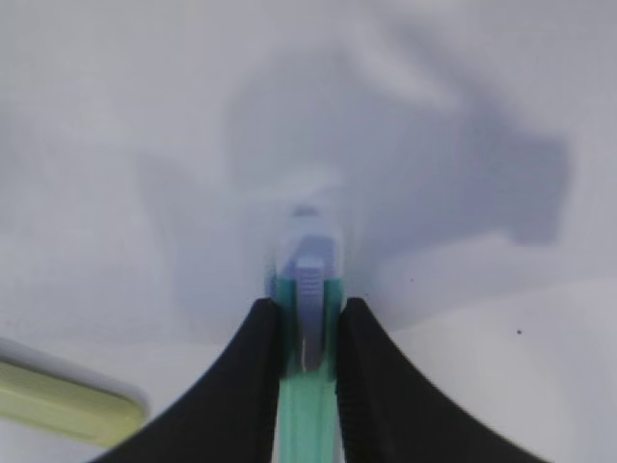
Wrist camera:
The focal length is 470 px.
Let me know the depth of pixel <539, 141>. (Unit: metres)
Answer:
0.104 meters
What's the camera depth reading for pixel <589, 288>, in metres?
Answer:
0.120 meters
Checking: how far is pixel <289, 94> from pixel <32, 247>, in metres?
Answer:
0.075 meters
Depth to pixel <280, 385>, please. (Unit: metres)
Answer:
0.117 meters
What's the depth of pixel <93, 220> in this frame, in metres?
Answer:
0.114 meters
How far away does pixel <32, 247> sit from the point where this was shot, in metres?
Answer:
0.118 meters
